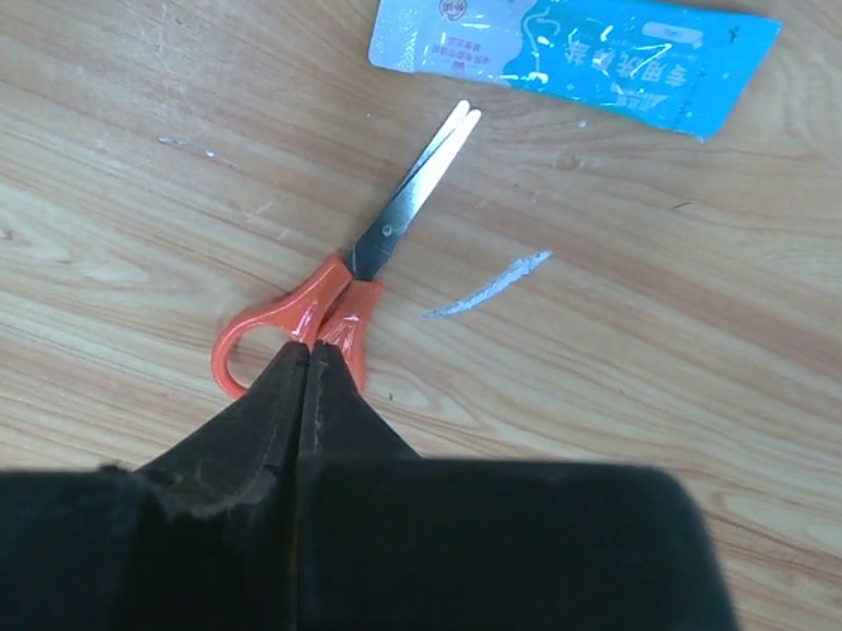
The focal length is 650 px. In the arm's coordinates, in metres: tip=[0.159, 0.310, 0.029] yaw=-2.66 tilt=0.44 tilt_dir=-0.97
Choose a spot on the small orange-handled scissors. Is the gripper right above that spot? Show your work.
Small orange-handled scissors: at (324, 309)
Where the gripper would land: (308, 330)
Error right in the image ≈ 0.004 m
Error up in the image ≈ 0.006 m
Image right, in the arm's axes = (cos(yaw), sin(yaw)) = (cos(-2.66), sin(-2.66)) = (-0.886, -0.463)
Image up, in the arm's axes = (-sin(yaw), cos(yaw)) = (0.463, -0.886)
Move = error right × image right + error up × image up = 0.004 × (-0.886, -0.463) + 0.006 × (0.463, -0.886) = (-0.001, -0.007) m
Goal = tip + move = (0.159, 0.310) + (-0.001, -0.007) = (0.158, 0.303) m
Distance to move = √((-0.001)² + (-0.007)²) = 0.007 m
Lined up (within 0.02 m)? 0.007 < 0.02, so yes
